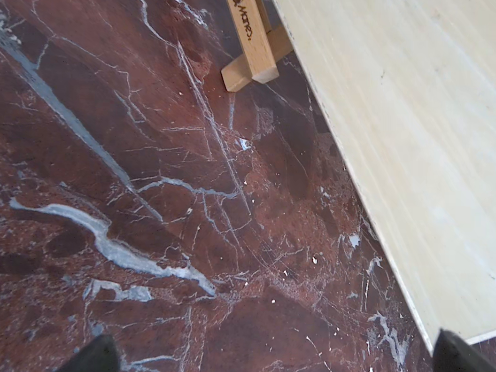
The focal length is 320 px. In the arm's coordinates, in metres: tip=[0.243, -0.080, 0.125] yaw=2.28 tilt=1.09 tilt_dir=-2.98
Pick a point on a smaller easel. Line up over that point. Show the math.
Smaller easel: pixel (264, 41)
Spot straight below the gripper: (119, 331)
Error right in the image ≈ 0.049 m
Error up in the image ≈ 0.183 m
Image right, in the arm's axes = (cos(yaw), sin(yaw)) = (cos(2.28), sin(2.28)) = (-0.651, 0.759)
Image up, in the arm's axes = (-sin(yaw), cos(yaw)) = (-0.759, -0.651)
Move = error right × image right + error up × image up = 0.049 × (-0.651, 0.759) + 0.183 × (-0.759, -0.651) = (-0.171, -0.082) m
Goal = tip + move = (0.243, -0.080) + (-0.171, -0.082) = (0.072, -0.162) m
Length of the move = √((-0.171)² + (-0.082)²) = 0.190 m
Lined up before the move (within 0.02 m)? 0.190 ≥ 0.02, so no
